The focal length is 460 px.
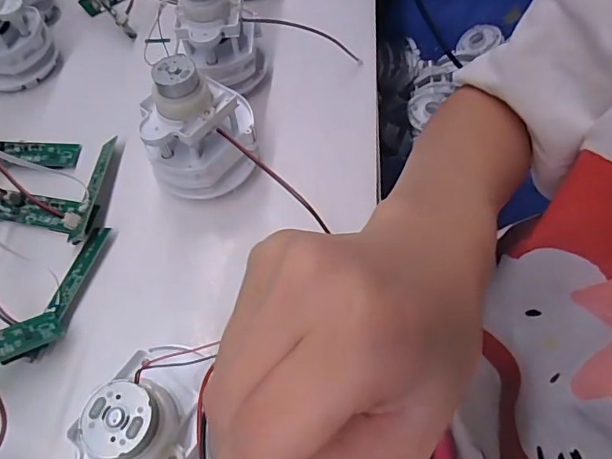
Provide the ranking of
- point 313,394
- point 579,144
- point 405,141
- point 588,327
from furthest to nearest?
point 405,141 → point 588,327 → point 579,144 → point 313,394

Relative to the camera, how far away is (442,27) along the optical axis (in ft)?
2.58

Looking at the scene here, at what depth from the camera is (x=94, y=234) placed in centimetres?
28.1

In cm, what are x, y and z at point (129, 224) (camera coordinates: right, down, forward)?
(-11.1, -0.4, 28.3)

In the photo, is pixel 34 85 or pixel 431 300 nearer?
pixel 431 300

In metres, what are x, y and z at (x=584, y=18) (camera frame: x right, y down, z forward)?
(0.133, -0.102, 0.222)

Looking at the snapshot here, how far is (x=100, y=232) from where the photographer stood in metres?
0.28

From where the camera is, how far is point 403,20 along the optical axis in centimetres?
75.6

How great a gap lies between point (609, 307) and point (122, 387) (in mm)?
249

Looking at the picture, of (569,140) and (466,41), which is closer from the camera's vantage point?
(569,140)

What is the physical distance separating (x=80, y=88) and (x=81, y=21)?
0.09 m

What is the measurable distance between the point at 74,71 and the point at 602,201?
14.79 inches

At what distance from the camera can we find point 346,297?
4.24 inches

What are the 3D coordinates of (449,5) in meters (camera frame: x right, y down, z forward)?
(0.239, -0.374, 0.754)

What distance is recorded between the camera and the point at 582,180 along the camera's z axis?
227 mm

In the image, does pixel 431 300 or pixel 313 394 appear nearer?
pixel 313 394

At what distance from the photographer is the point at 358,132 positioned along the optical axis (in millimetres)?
343

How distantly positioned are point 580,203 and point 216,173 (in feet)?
0.64

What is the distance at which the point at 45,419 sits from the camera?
0.23m

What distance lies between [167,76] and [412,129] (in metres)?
0.47

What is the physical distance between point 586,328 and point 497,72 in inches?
6.05

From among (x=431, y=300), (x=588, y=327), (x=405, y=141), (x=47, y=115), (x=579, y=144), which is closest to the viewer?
(x=431, y=300)

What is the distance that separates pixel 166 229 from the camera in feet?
0.92
